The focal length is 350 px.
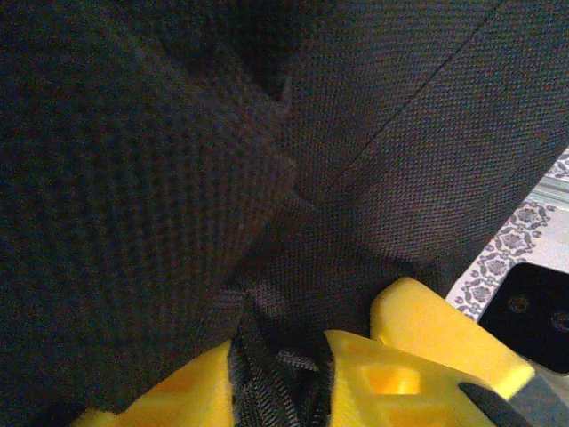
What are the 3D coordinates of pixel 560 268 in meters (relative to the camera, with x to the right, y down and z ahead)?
(0.493, 0.090, 0.605)

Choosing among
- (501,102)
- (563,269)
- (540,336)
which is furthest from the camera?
(563,269)

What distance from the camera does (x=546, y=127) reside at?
0.09 meters

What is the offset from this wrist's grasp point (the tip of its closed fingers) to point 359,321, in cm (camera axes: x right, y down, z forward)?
(2.2, -0.5, 0.4)

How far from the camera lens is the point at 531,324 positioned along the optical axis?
147mm

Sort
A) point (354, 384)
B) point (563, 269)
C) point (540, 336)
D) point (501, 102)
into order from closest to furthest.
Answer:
point (354, 384) → point (501, 102) → point (540, 336) → point (563, 269)

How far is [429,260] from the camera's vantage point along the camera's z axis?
9.8cm

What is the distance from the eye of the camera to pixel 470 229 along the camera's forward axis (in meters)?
0.10

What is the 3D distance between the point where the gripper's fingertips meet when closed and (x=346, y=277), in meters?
0.03

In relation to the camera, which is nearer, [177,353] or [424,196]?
[177,353]

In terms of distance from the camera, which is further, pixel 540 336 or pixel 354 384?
pixel 540 336

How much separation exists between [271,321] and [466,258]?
6.3cm

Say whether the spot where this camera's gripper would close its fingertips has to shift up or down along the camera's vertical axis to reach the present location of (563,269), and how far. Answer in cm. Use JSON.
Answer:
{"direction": "down", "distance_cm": 5.7}

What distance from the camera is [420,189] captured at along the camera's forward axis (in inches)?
3.52

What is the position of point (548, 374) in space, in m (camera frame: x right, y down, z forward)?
(0.106, 0.062, 0.136)

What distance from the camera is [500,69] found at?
8.4 centimetres

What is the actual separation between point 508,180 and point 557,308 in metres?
0.09

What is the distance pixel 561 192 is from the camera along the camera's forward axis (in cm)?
63.7

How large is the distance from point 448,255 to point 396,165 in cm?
3.4

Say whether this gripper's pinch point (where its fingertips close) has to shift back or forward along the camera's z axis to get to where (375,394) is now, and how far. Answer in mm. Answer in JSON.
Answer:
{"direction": "back", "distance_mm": 34}

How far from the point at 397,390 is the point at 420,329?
0.02 m

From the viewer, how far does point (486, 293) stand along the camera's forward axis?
2.102ft

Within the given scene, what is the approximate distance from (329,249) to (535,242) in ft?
2.35

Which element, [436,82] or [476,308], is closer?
[436,82]

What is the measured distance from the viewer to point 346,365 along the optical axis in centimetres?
7.0

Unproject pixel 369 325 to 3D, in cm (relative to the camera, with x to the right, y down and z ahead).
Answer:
(2.6, 3.1, 9.9)

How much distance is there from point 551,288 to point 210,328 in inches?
5.95
